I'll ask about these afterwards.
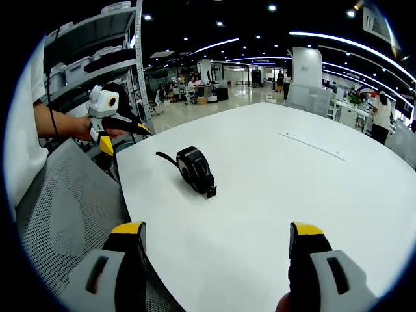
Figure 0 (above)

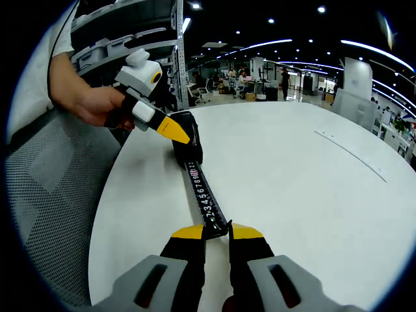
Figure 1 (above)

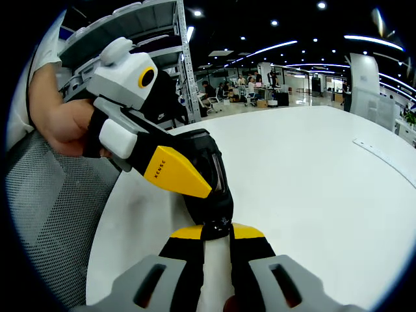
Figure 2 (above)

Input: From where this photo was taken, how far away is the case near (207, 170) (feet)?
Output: 0.4 ft
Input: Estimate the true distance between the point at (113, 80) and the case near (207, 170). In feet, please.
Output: 0.4 ft
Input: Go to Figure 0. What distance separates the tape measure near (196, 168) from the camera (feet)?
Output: 0.9 ft
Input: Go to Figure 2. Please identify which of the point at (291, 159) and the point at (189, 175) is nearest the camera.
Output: The point at (189, 175)
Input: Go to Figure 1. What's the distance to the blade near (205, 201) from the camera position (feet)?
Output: 0.5 ft
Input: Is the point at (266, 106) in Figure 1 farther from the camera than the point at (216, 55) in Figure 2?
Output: No
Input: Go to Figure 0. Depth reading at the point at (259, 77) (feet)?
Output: 16.7 ft
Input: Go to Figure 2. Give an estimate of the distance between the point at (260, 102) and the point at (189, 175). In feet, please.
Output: 15.2 ft
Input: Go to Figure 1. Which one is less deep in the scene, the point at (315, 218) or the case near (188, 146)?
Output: The point at (315, 218)
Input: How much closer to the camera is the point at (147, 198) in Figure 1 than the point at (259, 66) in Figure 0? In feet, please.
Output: 16.1 ft
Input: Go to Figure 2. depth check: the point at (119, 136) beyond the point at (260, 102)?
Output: No
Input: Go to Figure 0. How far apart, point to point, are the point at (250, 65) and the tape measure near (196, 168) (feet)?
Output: 22.4 ft
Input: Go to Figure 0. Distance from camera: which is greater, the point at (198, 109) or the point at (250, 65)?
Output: The point at (250, 65)
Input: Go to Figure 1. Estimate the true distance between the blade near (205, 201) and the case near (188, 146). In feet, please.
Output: 0.3 ft
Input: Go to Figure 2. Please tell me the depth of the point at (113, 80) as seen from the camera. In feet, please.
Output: 0.3 ft
